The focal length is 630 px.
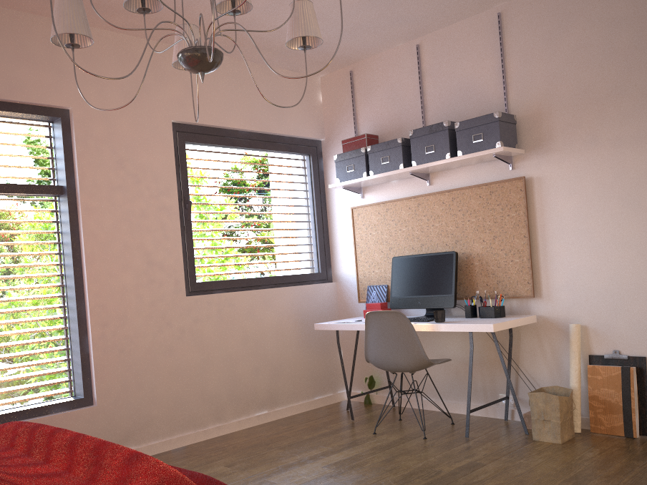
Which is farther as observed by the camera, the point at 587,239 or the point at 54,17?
the point at 587,239

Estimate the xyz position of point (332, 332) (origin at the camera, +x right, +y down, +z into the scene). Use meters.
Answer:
(0.08, 0.80, 5.60)

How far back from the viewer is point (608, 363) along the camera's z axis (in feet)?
13.1

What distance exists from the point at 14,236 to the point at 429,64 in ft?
10.5

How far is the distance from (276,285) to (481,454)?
2.24 m

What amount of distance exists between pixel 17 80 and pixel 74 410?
2073mm

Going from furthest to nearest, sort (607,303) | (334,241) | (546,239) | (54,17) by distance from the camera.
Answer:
(334,241) > (546,239) > (607,303) > (54,17)

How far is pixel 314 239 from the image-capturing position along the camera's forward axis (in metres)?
5.66

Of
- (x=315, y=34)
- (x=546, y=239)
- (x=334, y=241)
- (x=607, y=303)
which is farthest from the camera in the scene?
(x=334, y=241)

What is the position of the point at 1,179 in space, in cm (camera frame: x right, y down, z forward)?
(-200, -39, 394)

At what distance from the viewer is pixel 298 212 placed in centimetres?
556

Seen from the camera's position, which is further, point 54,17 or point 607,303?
point 607,303

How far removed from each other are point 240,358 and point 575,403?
7.92 feet

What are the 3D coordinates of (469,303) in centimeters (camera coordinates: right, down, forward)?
(109, 46, 472)

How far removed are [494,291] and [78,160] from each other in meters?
2.97

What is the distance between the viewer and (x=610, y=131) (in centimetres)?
399

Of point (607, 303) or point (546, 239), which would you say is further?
point (546, 239)

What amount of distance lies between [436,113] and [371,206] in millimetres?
929

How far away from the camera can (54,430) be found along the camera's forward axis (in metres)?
2.33

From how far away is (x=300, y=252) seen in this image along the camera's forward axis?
552 centimetres

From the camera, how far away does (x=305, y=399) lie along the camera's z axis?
17.4 feet

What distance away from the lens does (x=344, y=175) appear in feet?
17.1

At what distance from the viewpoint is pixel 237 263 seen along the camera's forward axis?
16.5 ft
